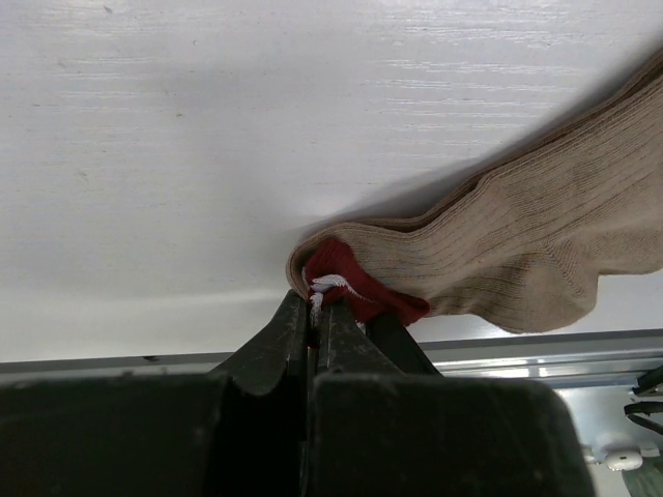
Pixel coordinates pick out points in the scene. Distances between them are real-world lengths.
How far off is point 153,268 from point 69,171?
0.050 meters

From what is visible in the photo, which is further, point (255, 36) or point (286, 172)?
point (286, 172)

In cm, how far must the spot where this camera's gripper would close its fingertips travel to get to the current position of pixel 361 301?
1.6

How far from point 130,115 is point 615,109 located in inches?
4.92

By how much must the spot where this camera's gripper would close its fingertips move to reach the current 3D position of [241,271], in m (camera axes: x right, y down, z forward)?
(-0.030, -0.009, 0.009)

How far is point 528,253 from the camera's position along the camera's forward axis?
0.487 ft

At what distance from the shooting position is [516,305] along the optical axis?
6.71 inches

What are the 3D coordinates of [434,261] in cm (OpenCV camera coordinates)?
(3.6, 0.3, 14.7)

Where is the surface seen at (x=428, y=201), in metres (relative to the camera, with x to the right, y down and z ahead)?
(0.031, -0.017, 0.132)

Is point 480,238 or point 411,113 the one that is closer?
point 411,113

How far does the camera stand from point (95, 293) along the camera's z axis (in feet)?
0.542

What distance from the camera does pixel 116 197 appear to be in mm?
122

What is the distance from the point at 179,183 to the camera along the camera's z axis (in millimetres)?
119

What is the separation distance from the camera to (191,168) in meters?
0.115

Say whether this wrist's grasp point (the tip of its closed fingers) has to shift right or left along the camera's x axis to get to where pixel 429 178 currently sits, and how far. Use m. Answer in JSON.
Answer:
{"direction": "right", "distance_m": 0.035}

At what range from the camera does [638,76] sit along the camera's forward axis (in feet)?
0.324

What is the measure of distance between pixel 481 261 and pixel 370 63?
0.086 metres

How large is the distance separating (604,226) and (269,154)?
0.375 feet

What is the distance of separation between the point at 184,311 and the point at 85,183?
0.081 meters

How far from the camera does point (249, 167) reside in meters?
0.116

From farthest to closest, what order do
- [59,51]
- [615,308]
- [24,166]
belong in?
1. [615,308]
2. [24,166]
3. [59,51]

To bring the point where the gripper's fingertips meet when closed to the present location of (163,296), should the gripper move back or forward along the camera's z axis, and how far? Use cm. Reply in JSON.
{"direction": "forward", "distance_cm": 2.1}

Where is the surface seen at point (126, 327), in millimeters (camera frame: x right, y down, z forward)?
(-99, 35, 193)

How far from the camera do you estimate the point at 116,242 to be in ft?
0.458

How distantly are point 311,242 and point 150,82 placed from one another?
0.070 m

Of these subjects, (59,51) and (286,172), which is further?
(286,172)

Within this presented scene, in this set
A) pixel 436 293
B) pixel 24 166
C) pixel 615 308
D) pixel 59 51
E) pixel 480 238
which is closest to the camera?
pixel 59 51
